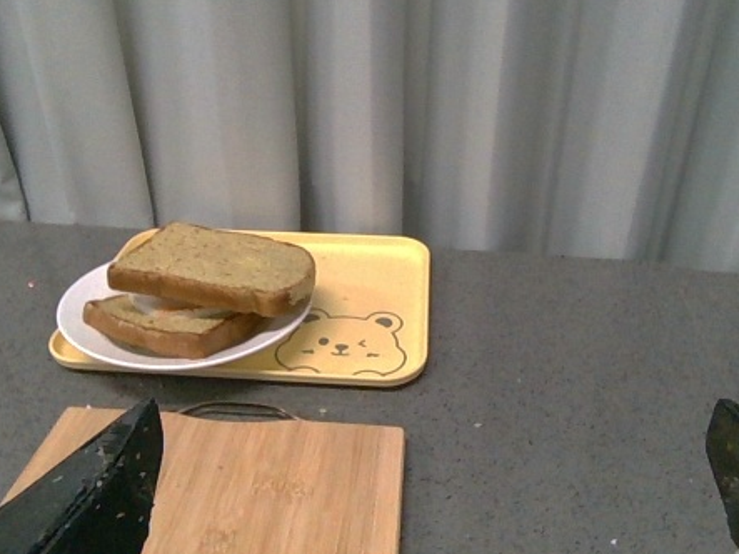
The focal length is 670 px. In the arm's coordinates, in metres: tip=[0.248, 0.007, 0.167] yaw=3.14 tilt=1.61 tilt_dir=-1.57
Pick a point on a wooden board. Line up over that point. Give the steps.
Wooden board: pixel (259, 526)
Where the gripper would land: below the image
Gap right in the image ≈ -0.077 m
Gap up in the image ≈ 0.189 m
Image right, in the arm's axes = (cos(yaw), sin(yaw)) = (cos(3.14), sin(3.14)) = (-1.000, 0.002)
Image up, in the arm's axes = (-sin(yaw), cos(yaw)) = (-0.002, -1.000)
Move = gap right × image right + gap up × image up = -0.077 × (-1.000, 0.002) + 0.189 × (-0.002, -1.000) = (0.077, -0.189) m
Target = tip + move = (0.248, 0.007) + (0.077, -0.189) = (0.325, -0.182) m
Distance to move = √(0.077² + (-0.189)²) = 0.204 m
Lined up to begin with (within 0.02 m)? 0.204 ≥ 0.02, so no
